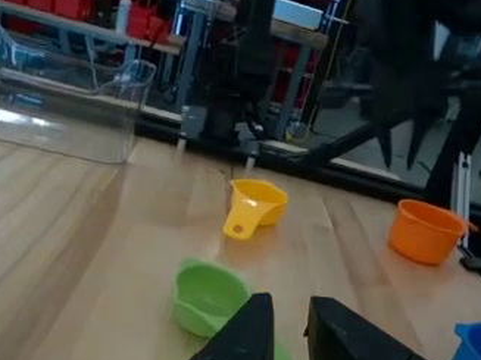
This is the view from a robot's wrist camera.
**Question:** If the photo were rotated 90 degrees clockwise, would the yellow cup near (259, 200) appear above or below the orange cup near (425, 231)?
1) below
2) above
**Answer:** 2)

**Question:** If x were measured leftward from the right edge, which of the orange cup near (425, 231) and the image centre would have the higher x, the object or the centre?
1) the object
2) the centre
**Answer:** 2)

